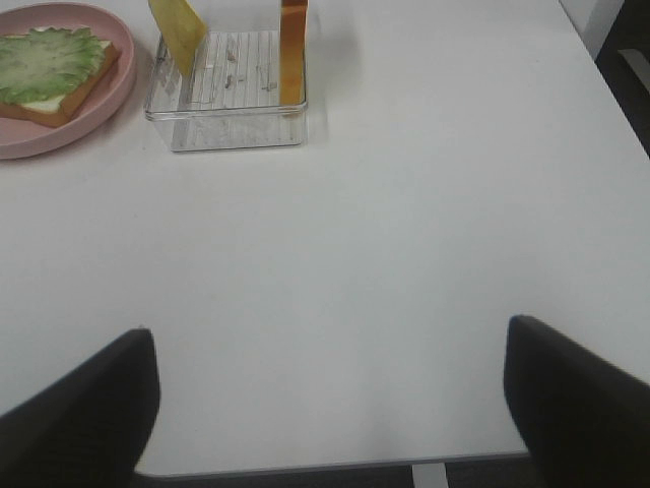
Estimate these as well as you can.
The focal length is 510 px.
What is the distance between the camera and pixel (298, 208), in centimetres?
40.5
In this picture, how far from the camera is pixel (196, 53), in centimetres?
52.4
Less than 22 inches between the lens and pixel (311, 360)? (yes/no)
Yes.
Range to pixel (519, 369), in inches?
4.4
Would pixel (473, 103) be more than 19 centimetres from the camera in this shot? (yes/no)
Yes.
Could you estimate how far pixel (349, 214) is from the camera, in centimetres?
40.0
